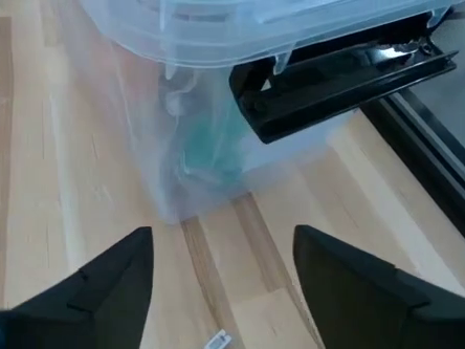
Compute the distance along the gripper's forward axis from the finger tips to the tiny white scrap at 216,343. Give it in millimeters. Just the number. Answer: 53
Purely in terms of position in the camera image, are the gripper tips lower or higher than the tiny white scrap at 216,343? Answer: Higher
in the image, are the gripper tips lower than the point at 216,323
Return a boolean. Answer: False
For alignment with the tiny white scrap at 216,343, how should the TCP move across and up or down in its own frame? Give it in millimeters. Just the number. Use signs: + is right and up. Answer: (3, -93)
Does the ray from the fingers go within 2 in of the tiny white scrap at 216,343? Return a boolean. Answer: False
